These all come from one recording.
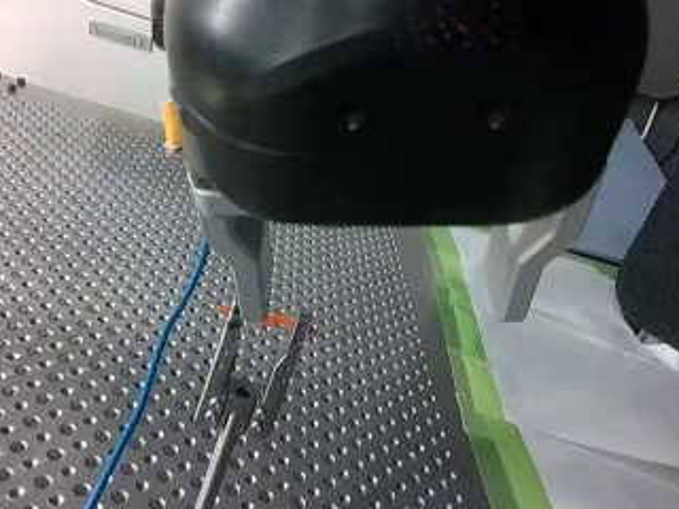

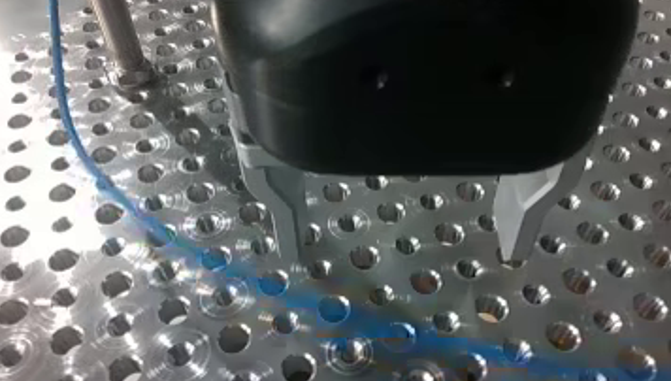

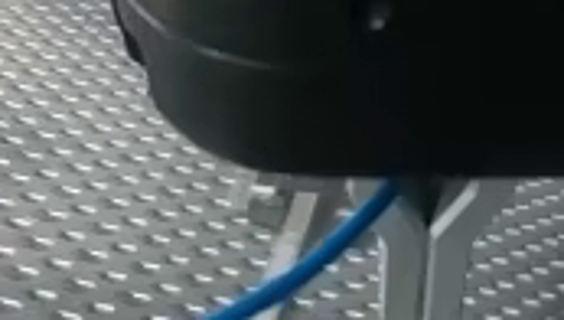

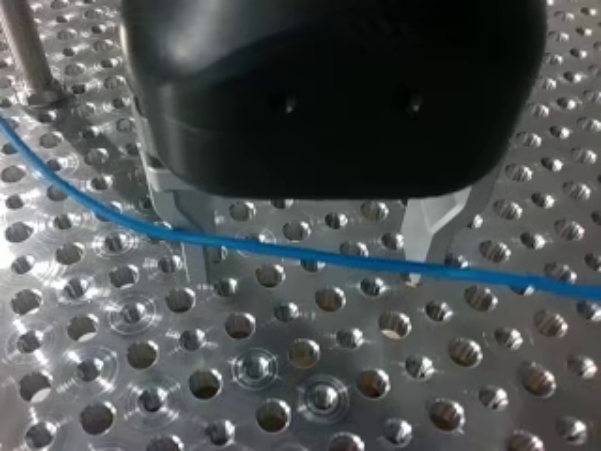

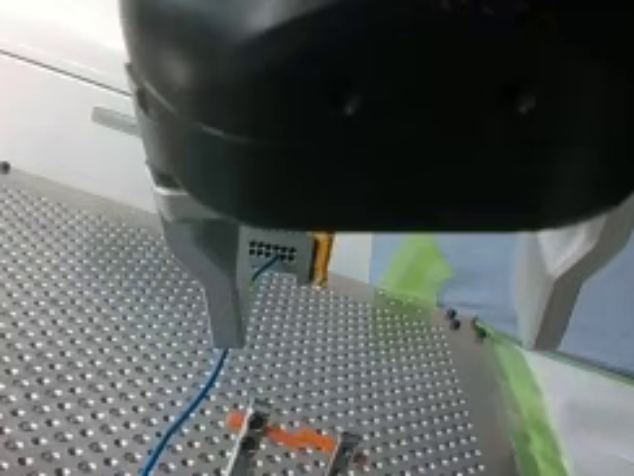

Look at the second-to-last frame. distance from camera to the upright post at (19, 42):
20.2 cm.
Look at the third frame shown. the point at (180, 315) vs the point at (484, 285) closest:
The point at (180, 315).
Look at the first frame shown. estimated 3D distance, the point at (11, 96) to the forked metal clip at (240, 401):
66.0 cm.
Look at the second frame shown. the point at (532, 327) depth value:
15.5 cm.
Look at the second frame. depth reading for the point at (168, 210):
18.8 cm.
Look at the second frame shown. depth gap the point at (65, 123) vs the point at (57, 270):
4.3 cm.
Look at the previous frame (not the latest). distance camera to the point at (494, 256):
18.8 cm.
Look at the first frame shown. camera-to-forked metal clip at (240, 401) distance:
26.0 cm.
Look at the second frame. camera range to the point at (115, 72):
22.9 cm.
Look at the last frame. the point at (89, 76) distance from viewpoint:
123.8 cm.
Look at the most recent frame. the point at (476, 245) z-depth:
99.3 cm.
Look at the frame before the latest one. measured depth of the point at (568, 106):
24.3 cm.
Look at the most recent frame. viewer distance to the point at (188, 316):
64.3 cm.
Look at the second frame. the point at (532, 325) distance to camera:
15.6 cm.
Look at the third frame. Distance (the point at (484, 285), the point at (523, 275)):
2.7 cm.
